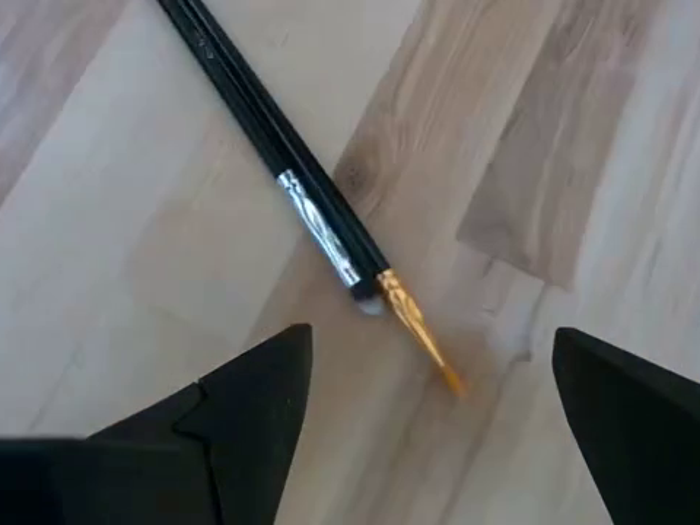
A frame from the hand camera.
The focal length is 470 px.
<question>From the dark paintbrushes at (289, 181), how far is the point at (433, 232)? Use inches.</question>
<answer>1.9</answer>
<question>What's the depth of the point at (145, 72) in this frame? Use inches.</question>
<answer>6.3</answer>
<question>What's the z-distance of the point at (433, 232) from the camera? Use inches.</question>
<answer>5.8</answer>
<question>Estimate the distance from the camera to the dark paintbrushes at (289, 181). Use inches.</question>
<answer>5.9</answer>
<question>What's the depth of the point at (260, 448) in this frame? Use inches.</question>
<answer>3.0</answer>
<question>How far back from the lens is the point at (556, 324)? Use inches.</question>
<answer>5.6</answer>
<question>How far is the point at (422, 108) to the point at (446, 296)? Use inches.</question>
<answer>2.5</answer>
